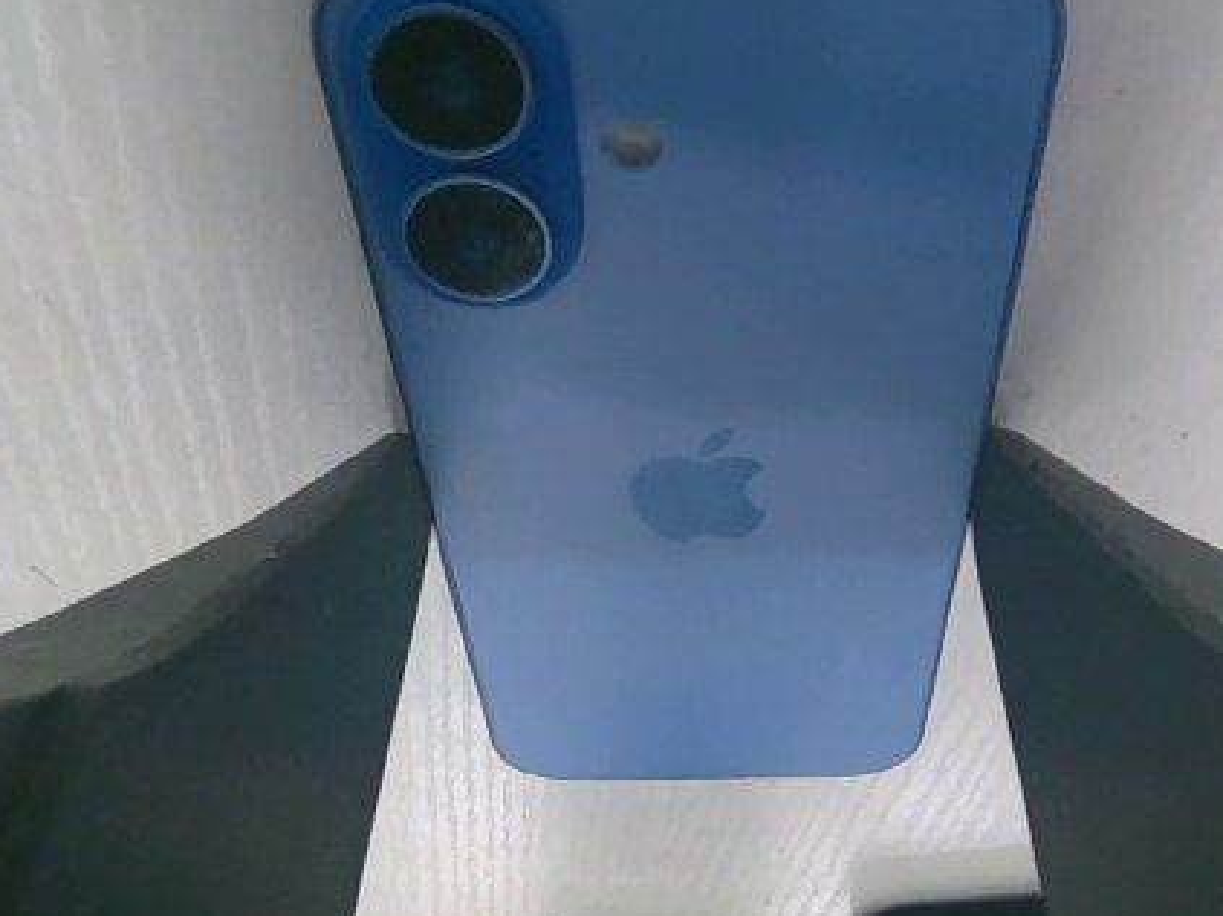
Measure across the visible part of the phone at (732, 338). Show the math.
True size ≈ 7.0 cm
Edge pixels: (388, 338), (1001, 338)
Apparent size = 1001 − 388 = 613 px
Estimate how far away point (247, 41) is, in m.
0.112
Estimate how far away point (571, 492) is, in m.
0.145
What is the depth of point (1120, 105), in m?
0.116
